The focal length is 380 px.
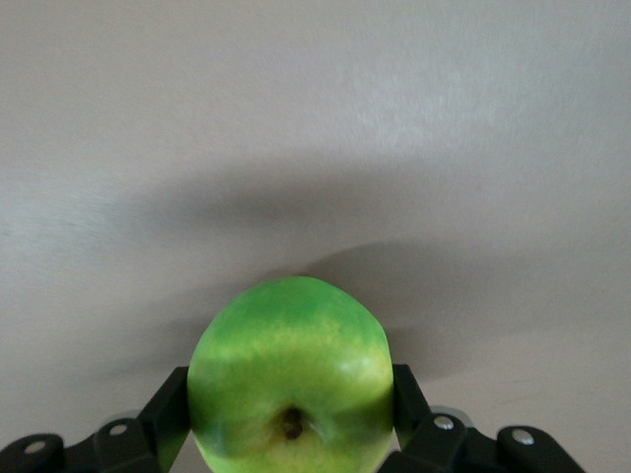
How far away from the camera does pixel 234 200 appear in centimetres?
19.0

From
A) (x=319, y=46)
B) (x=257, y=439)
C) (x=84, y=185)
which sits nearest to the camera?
(x=257, y=439)

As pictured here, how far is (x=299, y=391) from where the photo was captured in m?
0.123

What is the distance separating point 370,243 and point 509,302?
2.99 inches

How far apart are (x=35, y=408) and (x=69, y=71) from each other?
0.628 ft

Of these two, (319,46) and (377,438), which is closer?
(377,438)

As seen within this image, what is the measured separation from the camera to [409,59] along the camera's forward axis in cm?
17.1

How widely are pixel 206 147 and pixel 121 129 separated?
43 mm

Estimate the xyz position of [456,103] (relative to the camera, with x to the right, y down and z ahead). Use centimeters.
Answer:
(6.3, -6.1, 17.3)

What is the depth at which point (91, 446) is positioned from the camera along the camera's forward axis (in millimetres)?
104

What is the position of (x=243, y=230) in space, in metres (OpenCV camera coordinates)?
(-0.038, -0.004, 0.192)

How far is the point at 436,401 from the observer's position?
0.672 feet

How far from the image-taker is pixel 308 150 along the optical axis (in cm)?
18.2

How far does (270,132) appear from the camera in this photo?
0.182m

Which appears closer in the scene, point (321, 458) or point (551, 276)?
point (321, 458)

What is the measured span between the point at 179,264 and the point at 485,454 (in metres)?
0.158

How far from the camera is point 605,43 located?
163 millimetres

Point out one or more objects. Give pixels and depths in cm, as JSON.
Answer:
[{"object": "apple", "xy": [288, 378], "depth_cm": 12.2}]
